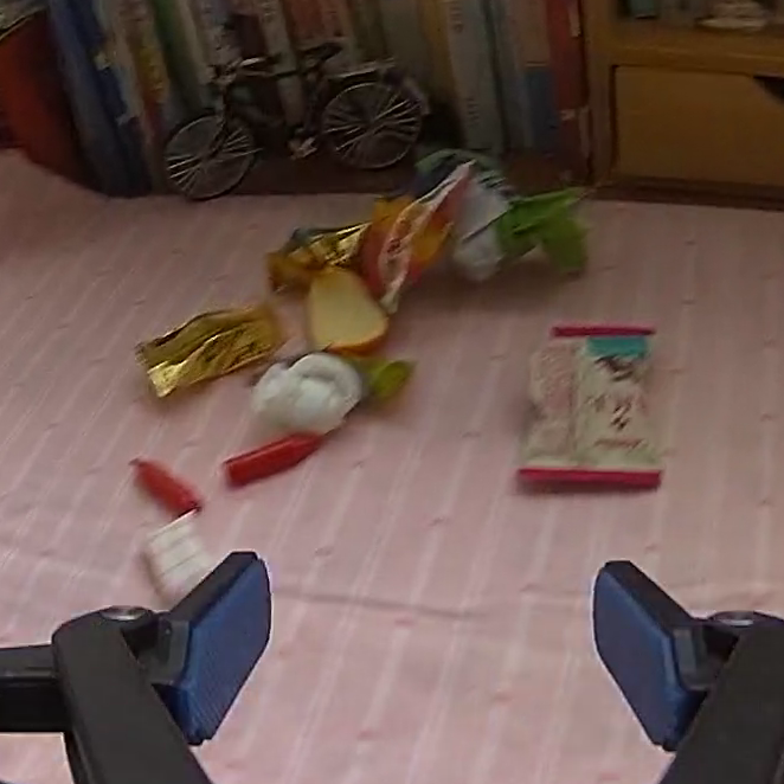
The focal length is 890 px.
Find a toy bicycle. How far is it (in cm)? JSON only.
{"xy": [361, 110], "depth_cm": 54.8}
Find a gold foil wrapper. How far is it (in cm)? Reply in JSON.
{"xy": [229, 340], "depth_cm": 43.8}
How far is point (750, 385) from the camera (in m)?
0.39
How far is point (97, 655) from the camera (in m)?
0.08
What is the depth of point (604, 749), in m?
0.29
